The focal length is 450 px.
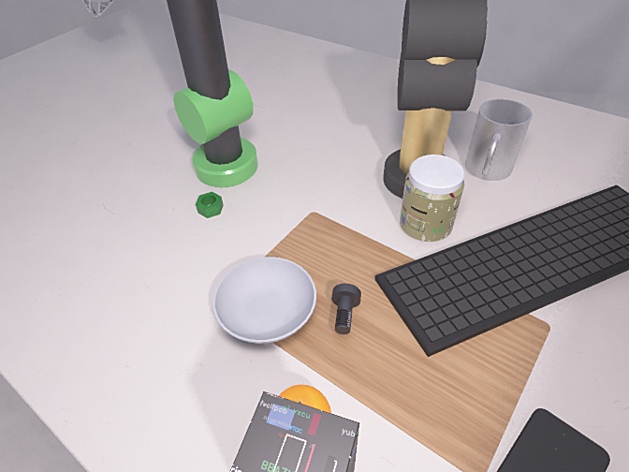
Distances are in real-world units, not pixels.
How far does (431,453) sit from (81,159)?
78.7 centimetres

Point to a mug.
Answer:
[497,139]

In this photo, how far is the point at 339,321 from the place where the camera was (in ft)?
1.816

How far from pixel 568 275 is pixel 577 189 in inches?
8.45

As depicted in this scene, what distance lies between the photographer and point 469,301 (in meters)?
0.581

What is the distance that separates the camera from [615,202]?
69.8 cm

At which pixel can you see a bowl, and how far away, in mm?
[264,300], 606 mm

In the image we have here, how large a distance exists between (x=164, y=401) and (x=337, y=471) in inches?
12.25

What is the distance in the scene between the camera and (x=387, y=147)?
0.847 m

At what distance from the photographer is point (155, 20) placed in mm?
1334

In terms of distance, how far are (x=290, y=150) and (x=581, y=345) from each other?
55.8 centimetres

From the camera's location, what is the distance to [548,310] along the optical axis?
1.940 feet

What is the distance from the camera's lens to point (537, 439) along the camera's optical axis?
0.474 metres

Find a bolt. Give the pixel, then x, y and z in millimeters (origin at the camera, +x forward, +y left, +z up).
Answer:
(345,304), at (568, -39, -87)

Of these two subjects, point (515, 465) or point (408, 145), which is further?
point (408, 145)

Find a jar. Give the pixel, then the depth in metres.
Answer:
(431, 198), 0.613 metres

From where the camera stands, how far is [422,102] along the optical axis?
0.625 m

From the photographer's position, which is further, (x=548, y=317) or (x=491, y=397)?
(x=548, y=317)

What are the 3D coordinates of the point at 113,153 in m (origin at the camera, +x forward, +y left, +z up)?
(0.866, 0.396, 0.163)

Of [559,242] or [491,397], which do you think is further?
[559,242]

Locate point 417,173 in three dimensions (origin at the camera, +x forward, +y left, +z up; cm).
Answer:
(62.0, -14.2, 8.6)
